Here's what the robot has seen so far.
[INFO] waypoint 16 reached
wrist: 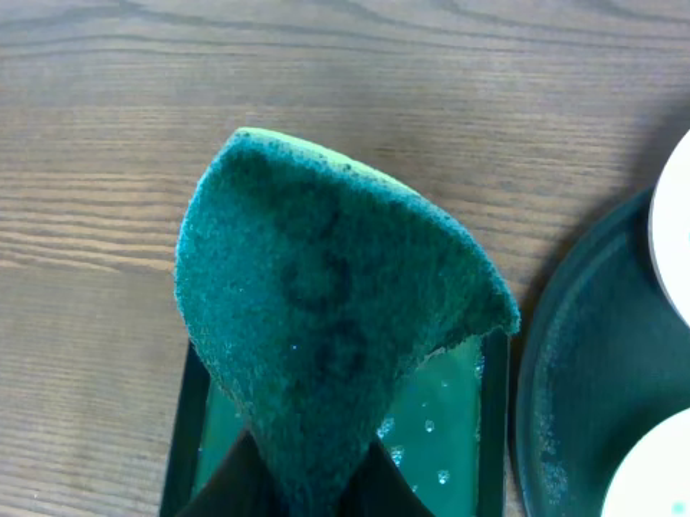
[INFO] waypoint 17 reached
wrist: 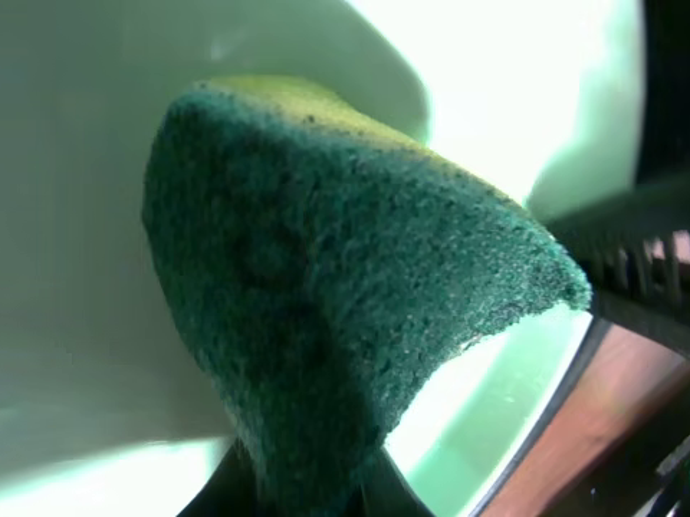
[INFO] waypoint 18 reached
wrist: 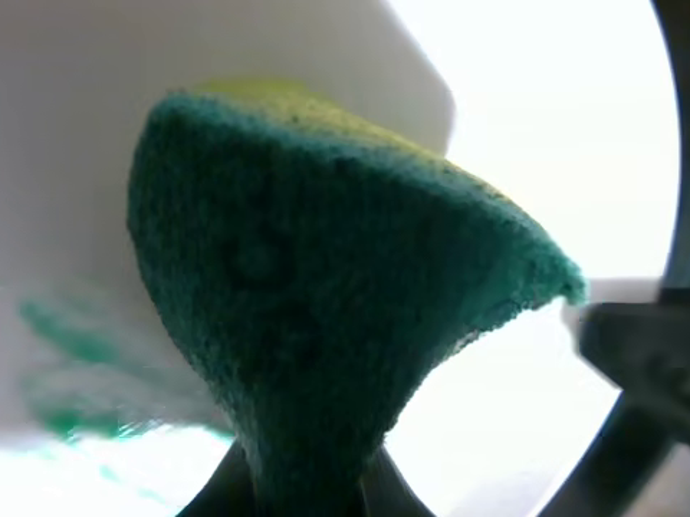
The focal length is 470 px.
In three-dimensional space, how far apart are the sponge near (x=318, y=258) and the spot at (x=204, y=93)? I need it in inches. 1.3
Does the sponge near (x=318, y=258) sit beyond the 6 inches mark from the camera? no
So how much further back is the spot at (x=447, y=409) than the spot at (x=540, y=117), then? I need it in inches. 1.1
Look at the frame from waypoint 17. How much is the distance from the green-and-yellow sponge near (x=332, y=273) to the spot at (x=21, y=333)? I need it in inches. 2.0
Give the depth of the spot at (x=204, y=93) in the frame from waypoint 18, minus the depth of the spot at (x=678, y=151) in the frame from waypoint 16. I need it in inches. -9.6
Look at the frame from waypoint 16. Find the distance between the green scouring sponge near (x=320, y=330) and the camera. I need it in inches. 2.9
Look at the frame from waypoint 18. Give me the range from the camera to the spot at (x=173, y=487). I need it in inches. 3.9
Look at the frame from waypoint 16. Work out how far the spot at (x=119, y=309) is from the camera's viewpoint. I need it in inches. 12.7
